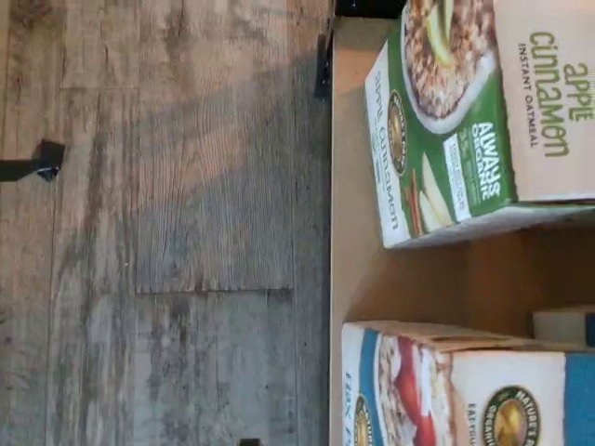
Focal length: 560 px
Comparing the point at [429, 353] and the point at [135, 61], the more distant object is the point at [135, 61].
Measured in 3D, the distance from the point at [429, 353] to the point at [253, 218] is 11.6 inches.
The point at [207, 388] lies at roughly 18.4 inches from the camera.
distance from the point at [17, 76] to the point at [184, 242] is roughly 8.2 inches
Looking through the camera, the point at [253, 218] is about 19.1 inches away.
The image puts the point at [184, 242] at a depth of 18.9 inches.
